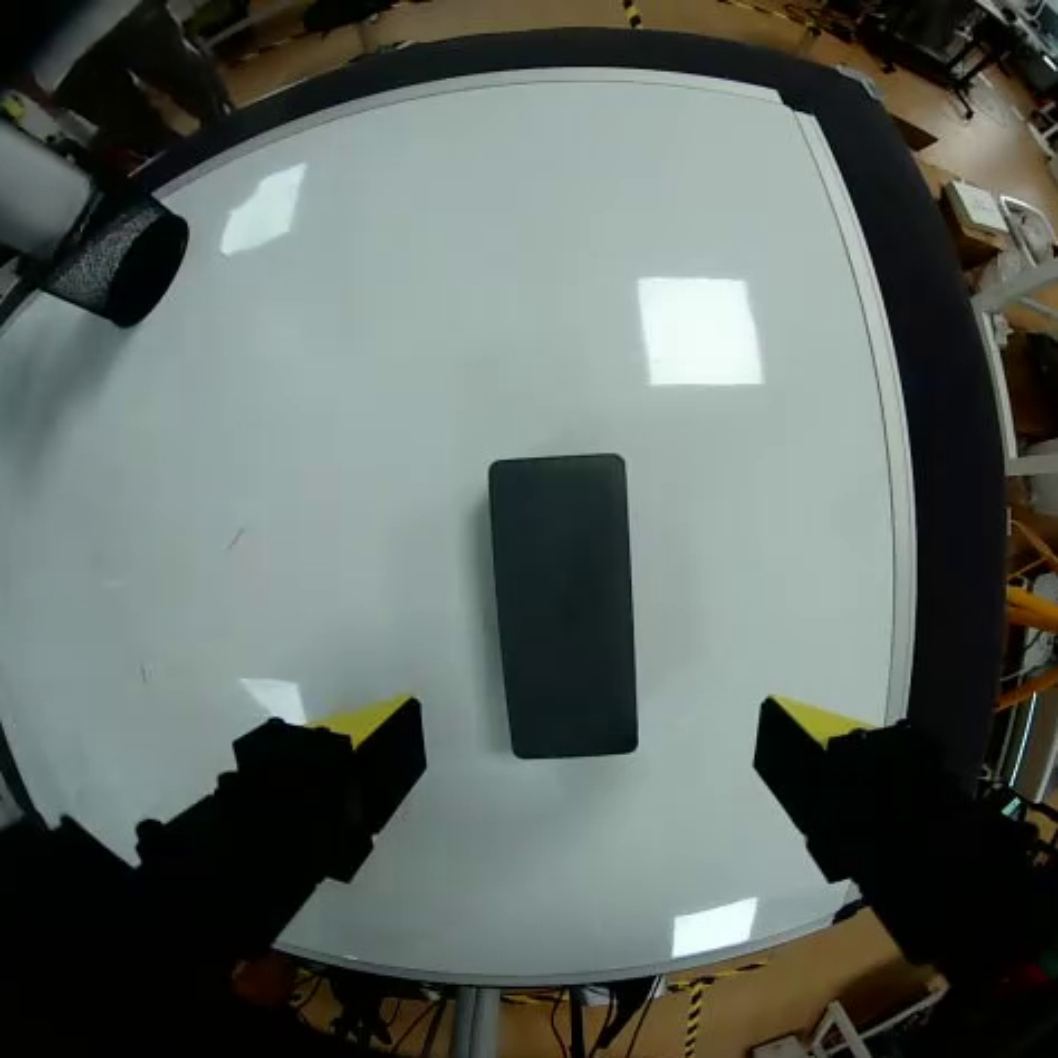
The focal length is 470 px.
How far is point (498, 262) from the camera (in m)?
0.19
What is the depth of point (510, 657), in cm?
15.7
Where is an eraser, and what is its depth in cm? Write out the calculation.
Pixel: (565, 585)
Endpoints: (497, 610), (633, 603)
Size in the image = √((633 - 497)² + (610 - 603)²) = 136 px
Physical size ≈ 4.6 cm
Depth = focal length × physical size / size in the image = 470 × 4.6 / 136 = 15.9 cm
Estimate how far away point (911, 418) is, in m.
0.20
